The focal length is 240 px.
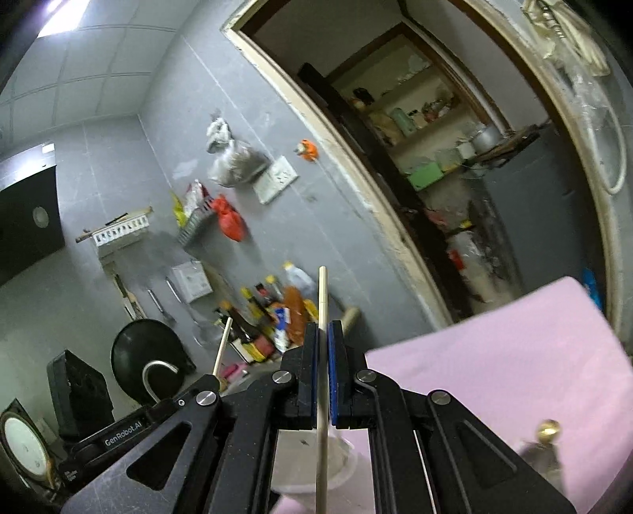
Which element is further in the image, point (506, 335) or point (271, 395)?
point (506, 335)

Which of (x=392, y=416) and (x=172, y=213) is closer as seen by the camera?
(x=392, y=416)

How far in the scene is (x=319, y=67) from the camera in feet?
4.937

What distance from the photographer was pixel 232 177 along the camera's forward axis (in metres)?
0.727

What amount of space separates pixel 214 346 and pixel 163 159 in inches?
38.34

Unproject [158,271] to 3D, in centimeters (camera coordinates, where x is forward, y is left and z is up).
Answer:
(85.8, 67.1, -1.7)

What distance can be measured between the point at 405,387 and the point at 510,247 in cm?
91.8

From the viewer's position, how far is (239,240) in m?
0.872

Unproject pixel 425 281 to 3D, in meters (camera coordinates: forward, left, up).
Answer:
(0.700, -0.332, -0.046)

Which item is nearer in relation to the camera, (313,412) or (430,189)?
(313,412)

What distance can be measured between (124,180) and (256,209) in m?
0.750

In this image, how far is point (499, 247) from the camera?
1.090m

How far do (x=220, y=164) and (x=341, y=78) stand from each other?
5.101 feet

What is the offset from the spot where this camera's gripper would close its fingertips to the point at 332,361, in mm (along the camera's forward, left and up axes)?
(-40, -5, -1)

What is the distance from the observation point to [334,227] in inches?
29.39

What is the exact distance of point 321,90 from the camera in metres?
1.287

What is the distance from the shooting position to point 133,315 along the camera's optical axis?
0.695 metres

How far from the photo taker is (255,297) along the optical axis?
101.9cm

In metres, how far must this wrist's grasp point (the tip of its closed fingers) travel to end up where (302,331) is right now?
0.659

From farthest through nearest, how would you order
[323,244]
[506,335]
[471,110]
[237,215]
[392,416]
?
[471,110] → [237,215] → [323,244] → [506,335] → [392,416]

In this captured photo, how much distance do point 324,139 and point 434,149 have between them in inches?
55.50

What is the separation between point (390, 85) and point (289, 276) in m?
1.787

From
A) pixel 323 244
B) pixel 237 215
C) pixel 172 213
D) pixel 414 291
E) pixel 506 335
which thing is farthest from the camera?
pixel 172 213

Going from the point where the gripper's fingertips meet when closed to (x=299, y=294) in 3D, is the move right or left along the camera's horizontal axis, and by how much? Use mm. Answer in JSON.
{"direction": "left", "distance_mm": 61}

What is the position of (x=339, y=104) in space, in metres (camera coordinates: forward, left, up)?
(1.305, -0.133, 1.041)

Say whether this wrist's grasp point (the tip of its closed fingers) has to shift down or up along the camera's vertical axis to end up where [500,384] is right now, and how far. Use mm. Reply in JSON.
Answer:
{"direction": "down", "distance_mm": 117}

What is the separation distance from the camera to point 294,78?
26.11 inches
